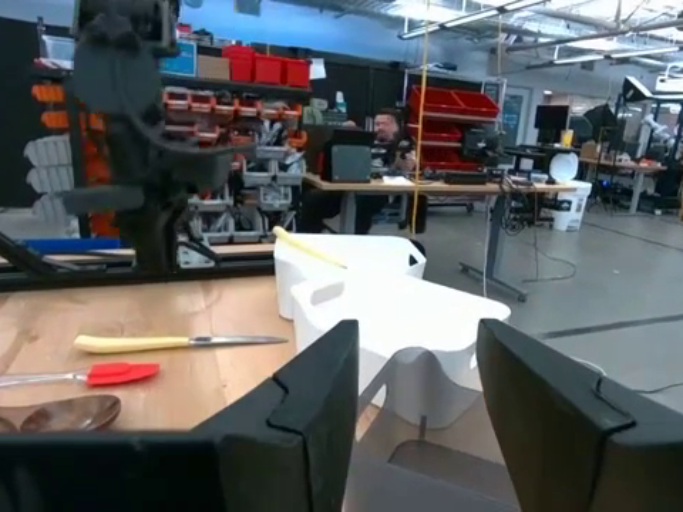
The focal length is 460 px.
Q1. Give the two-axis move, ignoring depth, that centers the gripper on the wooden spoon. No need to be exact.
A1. Left by 23 cm, down by 18 cm

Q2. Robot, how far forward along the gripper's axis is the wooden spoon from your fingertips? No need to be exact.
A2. 19 cm

